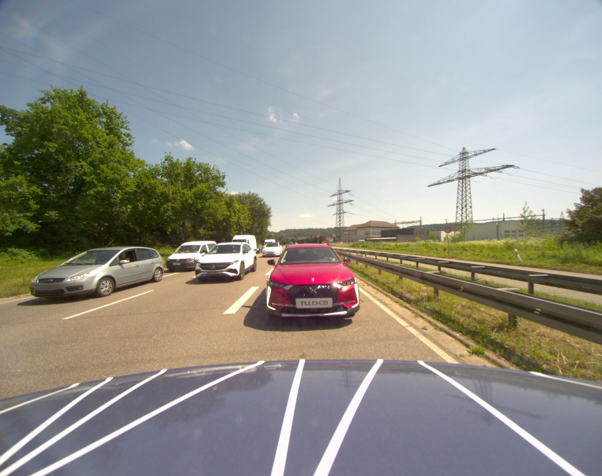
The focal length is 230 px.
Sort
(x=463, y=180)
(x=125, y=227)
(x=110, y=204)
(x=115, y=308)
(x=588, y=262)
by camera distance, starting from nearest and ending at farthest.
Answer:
(x=115, y=308) → (x=588, y=262) → (x=110, y=204) → (x=125, y=227) → (x=463, y=180)

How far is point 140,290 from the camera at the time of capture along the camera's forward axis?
8855 mm

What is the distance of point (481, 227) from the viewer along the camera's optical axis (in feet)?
119

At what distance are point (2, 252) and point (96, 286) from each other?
54.0 ft

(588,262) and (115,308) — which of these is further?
(588,262)

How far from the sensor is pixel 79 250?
66.1 feet

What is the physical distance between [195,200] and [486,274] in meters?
21.9

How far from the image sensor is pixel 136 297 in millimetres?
7579

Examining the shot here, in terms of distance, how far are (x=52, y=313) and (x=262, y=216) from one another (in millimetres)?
48305

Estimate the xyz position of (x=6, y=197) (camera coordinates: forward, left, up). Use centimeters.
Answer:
(1493, 1883, 255)

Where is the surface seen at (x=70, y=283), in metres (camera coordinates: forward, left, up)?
(6.58, 6.58, -1.30)

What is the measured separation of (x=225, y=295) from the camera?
7544 millimetres

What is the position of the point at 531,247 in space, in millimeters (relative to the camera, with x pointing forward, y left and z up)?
(21772, -21874, -937)

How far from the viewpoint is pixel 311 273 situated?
15.8 feet

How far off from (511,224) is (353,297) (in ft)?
133

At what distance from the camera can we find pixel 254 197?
5406cm

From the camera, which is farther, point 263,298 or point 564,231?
point 564,231

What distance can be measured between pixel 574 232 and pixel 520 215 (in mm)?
6883

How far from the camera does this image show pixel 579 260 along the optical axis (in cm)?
1426

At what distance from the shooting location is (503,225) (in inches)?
1282

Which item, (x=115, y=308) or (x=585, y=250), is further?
(x=585, y=250)

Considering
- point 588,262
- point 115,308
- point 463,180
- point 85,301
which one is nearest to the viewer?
point 115,308

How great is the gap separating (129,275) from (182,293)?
205 cm
